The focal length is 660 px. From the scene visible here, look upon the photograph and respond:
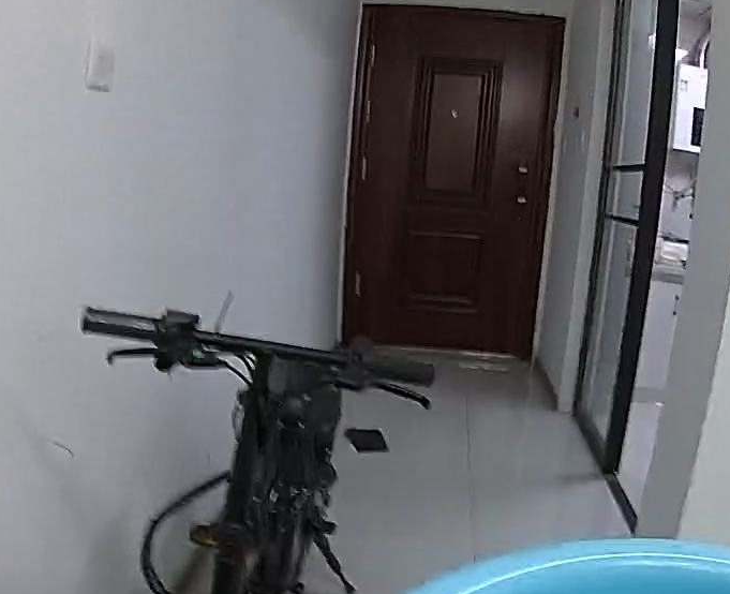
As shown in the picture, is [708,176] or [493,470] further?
[493,470]

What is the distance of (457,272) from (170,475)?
277.9 centimetres

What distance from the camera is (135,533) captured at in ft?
4.493

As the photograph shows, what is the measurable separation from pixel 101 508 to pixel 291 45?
1859 millimetres

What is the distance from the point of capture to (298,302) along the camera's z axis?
3.004 m

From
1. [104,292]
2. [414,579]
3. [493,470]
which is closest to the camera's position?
[104,292]

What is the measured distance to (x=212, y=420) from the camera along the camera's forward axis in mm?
1900

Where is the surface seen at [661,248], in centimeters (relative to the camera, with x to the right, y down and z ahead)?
(115.8, -24.0, 244.3)

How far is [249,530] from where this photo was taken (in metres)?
0.879

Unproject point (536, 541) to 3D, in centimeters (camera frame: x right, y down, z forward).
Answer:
(54.3, 76.9, 193.3)

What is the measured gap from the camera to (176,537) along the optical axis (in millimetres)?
1592

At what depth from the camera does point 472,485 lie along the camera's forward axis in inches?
91.97

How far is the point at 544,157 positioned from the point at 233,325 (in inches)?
99.09

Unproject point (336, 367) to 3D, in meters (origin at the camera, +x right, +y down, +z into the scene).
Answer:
(-0.039, 0.094, 0.888)

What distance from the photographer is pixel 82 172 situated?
1123 mm

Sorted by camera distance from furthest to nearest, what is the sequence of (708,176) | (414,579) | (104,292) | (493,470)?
(493,470), (414,579), (708,176), (104,292)

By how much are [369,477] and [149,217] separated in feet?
4.528

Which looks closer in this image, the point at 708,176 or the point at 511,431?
the point at 708,176

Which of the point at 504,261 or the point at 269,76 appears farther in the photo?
the point at 504,261

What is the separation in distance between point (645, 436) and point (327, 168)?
6.650 feet

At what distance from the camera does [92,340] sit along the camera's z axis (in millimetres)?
1205

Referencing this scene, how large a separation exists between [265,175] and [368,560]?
4.447ft

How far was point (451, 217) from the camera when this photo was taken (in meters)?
4.023
